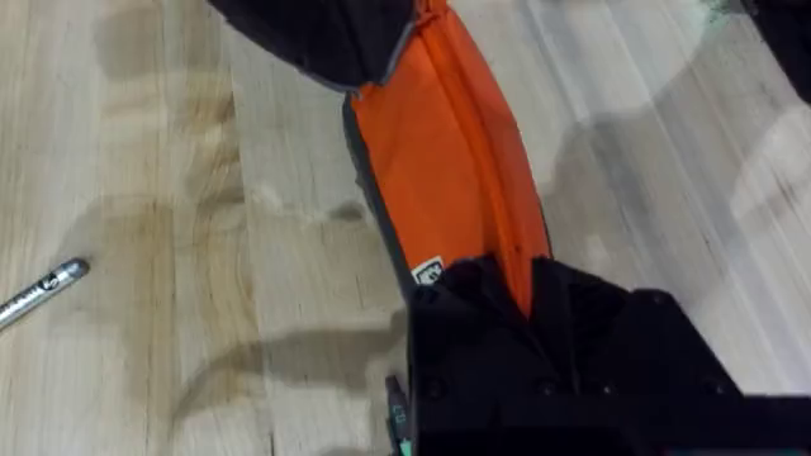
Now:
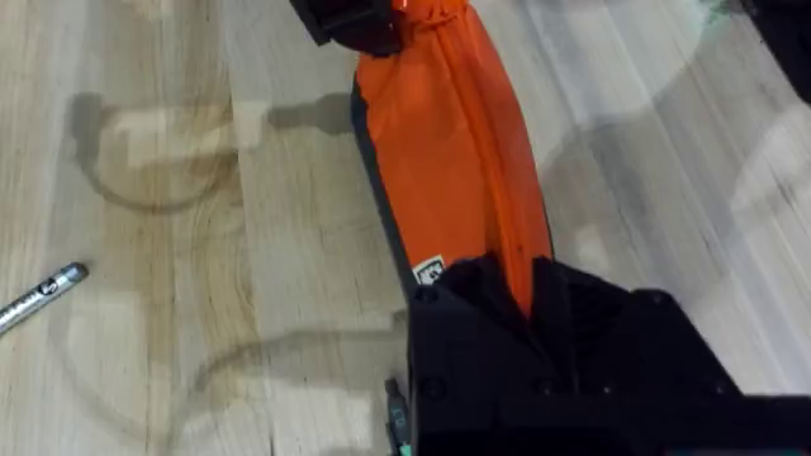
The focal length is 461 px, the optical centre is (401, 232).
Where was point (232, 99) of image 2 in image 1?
[234, 98]
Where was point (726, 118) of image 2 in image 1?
[727, 117]
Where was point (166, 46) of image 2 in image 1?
[168, 43]
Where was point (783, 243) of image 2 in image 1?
[783, 243]
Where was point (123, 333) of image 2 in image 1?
[124, 329]
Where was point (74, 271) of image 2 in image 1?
[75, 267]
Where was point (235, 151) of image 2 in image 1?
[236, 149]
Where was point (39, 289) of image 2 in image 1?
[40, 284]
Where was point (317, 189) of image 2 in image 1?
[318, 186]
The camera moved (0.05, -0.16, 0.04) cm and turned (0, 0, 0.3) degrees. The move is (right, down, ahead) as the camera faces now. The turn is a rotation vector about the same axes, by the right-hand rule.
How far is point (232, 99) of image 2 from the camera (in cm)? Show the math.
Same point in image 1: (234, 98)
Lens distortion: small
With the camera's turn undone = (234, 98) rotated by (0, 0, -0.3) degrees = (233, 99)
Parallax in x = 233 - 232 = 1 px, too small to triangulate
Estimated depth ~ 32.2 cm
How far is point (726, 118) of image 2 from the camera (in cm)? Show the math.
Same point in image 1: (727, 117)
Lens distortion: small
With the camera's turn undone = (727, 117) rotated by (0, 0, -0.3) degrees = (726, 115)
Parallax in y = 115 - 118 = -3 px, too small to triangulate
Estimated depth ~ 31.0 cm
